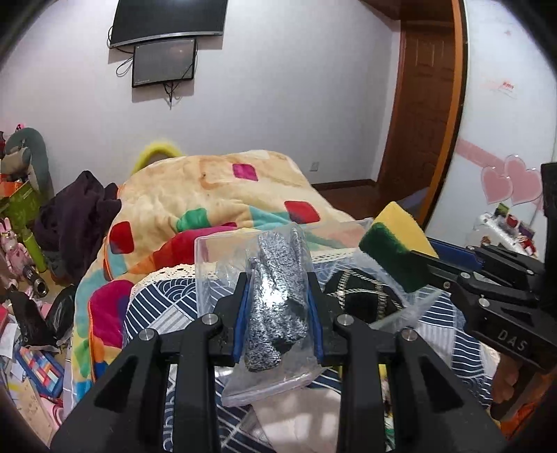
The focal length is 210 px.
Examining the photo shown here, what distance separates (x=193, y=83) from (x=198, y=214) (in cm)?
107.2

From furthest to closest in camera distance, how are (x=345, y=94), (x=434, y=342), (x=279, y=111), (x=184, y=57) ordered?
(x=345, y=94) > (x=279, y=111) > (x=184, y=57) > (x=434, y=342)

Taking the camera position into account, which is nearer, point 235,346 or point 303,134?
point 235,346

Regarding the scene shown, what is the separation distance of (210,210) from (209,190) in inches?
4.12

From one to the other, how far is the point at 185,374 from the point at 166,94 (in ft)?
4.81

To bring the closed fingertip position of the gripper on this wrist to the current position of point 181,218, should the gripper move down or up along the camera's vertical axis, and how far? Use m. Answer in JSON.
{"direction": "up", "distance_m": 0.052}

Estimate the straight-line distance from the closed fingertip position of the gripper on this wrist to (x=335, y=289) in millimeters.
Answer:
135

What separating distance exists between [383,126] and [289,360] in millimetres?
2431

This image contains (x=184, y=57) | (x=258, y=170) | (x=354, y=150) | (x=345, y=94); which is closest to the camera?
(x=258, y=170)

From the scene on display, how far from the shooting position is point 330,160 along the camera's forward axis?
1.90 metres

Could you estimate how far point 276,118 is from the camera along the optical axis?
4.780 feet

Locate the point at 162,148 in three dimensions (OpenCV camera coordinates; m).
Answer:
(-0.761, -0.497, 1.180)

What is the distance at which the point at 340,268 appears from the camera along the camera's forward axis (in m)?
0.32

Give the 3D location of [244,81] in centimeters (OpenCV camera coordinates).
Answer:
(-23.5, -97.0, 119.4)

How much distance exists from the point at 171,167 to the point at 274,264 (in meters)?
0.69

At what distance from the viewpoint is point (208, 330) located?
0.07m

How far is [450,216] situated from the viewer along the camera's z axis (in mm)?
999

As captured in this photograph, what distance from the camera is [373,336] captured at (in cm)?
6.5

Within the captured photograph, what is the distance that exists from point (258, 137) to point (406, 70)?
1.67m

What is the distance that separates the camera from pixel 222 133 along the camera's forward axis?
1.35 m

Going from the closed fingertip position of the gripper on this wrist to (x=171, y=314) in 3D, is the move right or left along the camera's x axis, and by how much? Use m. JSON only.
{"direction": "left", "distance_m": 0.129}

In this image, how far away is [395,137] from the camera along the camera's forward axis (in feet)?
6.03

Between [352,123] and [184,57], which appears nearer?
[184,57]

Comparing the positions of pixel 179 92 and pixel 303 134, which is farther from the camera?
pixel 303 134

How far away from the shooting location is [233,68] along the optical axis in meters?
1.11

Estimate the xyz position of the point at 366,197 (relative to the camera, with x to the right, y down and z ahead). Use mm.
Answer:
(891, -280, 2051)

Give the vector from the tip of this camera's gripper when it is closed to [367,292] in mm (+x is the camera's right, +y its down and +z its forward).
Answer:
(101, 42, 89)
